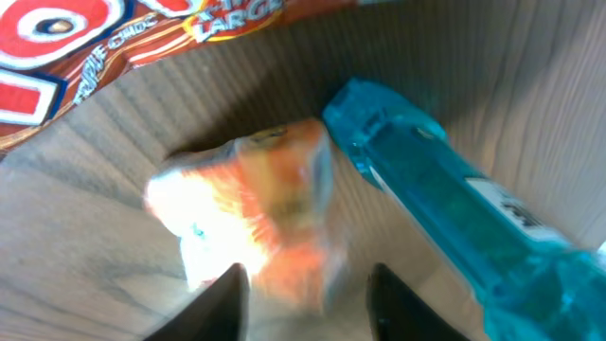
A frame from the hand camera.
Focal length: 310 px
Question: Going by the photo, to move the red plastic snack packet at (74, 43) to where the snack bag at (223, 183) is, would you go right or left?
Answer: Right

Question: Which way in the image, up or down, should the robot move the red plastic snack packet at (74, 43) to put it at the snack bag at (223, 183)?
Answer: Down

